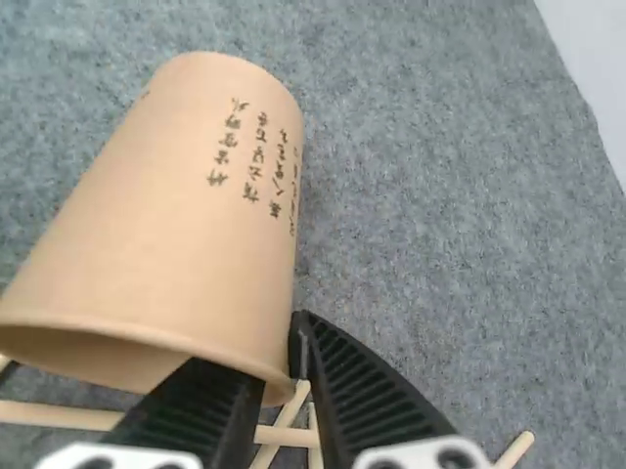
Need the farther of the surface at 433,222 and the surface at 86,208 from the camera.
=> the surface at 433,222
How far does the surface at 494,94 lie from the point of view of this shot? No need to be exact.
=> 10 inches
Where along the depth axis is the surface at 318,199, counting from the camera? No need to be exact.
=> 8 inches
